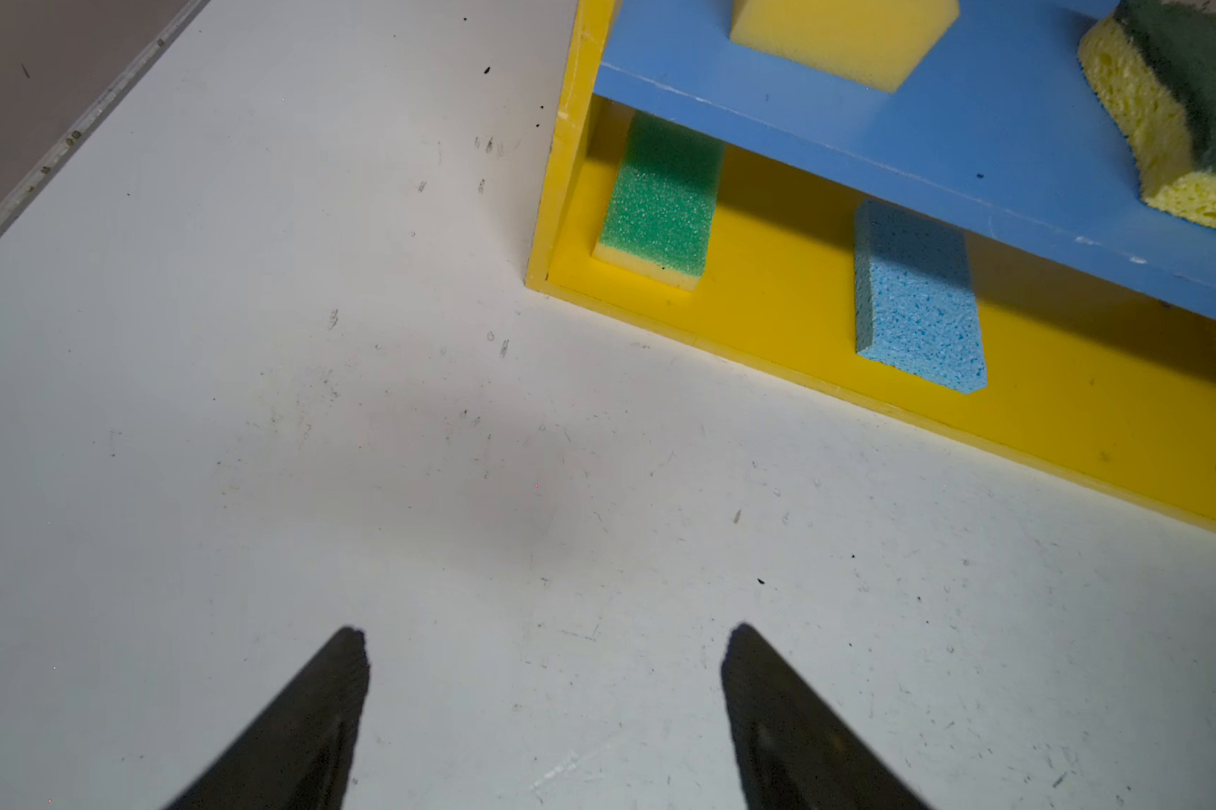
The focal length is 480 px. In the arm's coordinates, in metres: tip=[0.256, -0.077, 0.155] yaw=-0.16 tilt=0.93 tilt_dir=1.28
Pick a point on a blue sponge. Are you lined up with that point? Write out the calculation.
Blue sponge: pixel (913, 295)
Spot straight below the gripper: (487, 630)
Offset right in the image ≈ 0.266 m
Offset up in the image ≈ 0.184 m
Image right, in the arm's axes = (cos(yaw), sin(yaw)) = (cos(-0.16), sin(-0.16)) = (0.987, -0.159)
Image up, in the arm's axes = (-sin(yaw), cos(yaw)) = (0.159, 0.987)
Move = offset right * image right + offset up * image up = 0.266 * (0.987, -0.159) + 0.184 * (0.159, 0.987) = (0.292, 0.139) m
Goal = tip + move = (0.256, -0.077) + (0.292, 0.139) = (0.548, 0.062) m
Distance to move = sqrt(0.292^2 + 0.139^2) = 0.323 m
Lined up (within 0.02 m)? 0.323 >= 0.02, so no
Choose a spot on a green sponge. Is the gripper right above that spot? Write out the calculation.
Green sponge: pixel (664, 208)
Spot straight below the gripper: (487, 630)
Offset right in the image ≈ 0.098 m
Offset up in the image ≈ 0.223 m
Image right, in the arm's axes = (cos(yaw), sin(yaw)) = (cos(-0.16), sin(-0.16)) = (0.987, -0.159)
Image up, in the arm's axes = (-sin(yaw), cos(yaw)) = (0.159, 0.987)
Move = offset right * image right + offset up * image up = 0.098 * (0.987, -0.159) + 0.223 * (0.159, 0.987) = (0.132, 0.205) m
Goal = tip + move = (0.256, -0.077) + (0.132, 0.205) = (0.388, 0.128) m
Distance to move = sqrt(0.132^2 + 0.205^2) = 0.244 m
Lined up (within 0.02 m)? 0.244 >= 0.02, so no
